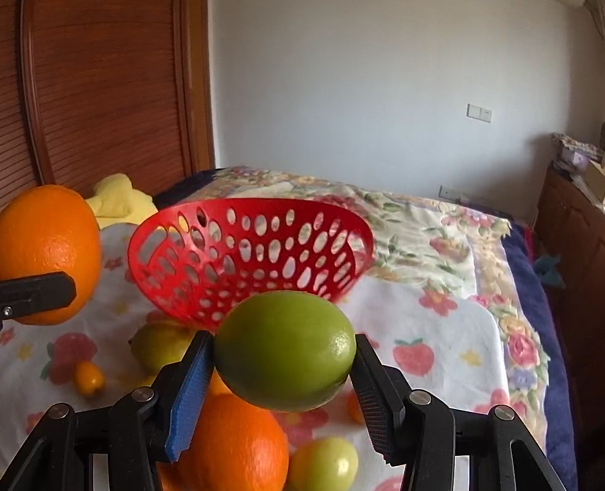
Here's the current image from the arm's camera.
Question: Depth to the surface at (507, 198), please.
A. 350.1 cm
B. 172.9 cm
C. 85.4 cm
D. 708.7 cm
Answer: B

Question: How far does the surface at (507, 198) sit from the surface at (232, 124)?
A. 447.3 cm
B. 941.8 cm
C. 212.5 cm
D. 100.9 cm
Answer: C

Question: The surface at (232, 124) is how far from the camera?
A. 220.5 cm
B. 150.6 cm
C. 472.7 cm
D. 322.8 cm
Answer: A

